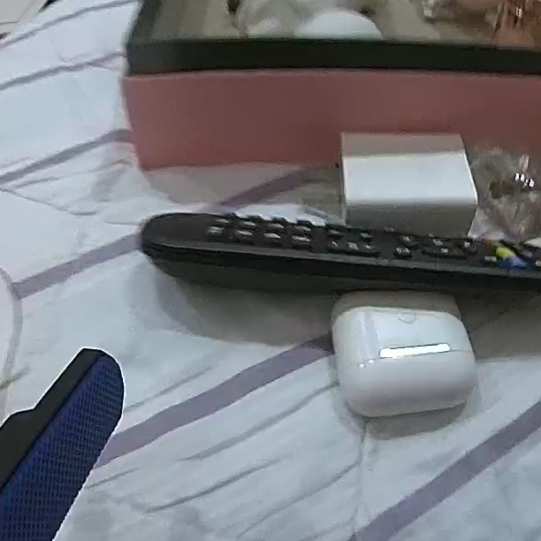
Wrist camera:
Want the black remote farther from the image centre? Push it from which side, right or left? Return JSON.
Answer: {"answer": "left"}
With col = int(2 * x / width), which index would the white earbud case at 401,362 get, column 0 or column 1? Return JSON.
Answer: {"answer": "column 1"}
